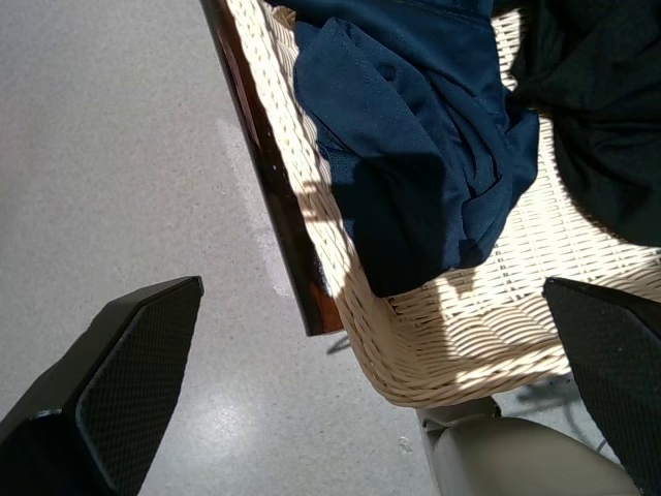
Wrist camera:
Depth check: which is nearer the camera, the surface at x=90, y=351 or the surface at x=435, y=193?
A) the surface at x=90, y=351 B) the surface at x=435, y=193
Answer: A) the surface at x=90, y=351
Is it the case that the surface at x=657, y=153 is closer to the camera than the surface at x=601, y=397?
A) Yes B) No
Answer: B) No
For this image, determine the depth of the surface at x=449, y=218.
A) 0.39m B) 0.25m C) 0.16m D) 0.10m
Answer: B) 0.25m
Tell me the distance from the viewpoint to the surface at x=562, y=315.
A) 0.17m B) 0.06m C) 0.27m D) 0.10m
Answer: D) 0.10m
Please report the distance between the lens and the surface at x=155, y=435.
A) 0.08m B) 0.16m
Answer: A) 0.08m
